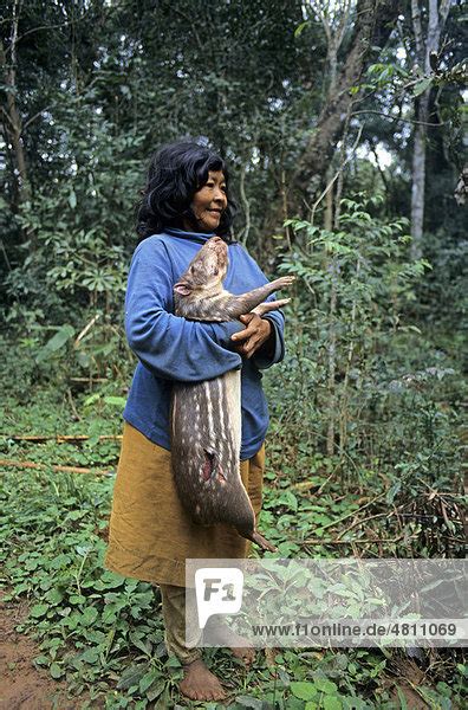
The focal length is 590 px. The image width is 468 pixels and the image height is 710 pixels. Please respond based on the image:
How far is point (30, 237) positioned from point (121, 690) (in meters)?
5.99

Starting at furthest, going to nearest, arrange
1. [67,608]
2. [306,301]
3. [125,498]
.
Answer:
[306,301] → [67,608] → [125,498]

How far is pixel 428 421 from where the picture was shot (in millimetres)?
3588

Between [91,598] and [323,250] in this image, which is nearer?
[91,598]

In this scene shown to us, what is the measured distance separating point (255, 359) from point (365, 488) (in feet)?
6.12

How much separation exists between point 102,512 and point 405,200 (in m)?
11.2

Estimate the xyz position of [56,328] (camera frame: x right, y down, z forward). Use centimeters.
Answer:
(-176, -26, 588)

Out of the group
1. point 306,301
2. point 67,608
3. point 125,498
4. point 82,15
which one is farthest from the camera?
point 82,15

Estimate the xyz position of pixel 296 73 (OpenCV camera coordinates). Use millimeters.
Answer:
(872, -3944, 8352)

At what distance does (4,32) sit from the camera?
7047mm

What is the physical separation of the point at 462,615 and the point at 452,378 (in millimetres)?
4100

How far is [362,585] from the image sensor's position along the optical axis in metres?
2.60

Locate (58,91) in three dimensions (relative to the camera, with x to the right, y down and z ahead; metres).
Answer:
(-1.93, -2.89, 6.53)

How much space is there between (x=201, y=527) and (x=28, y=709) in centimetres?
90

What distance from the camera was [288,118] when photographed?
741cm

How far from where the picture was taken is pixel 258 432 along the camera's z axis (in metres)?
2.12

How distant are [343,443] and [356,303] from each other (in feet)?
3.05

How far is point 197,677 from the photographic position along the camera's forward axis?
214 cm

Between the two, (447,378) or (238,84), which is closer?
(447,378)

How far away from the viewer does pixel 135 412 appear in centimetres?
200

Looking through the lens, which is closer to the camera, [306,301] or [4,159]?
[306,301]

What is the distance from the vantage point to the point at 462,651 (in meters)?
2.36

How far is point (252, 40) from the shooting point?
783cm
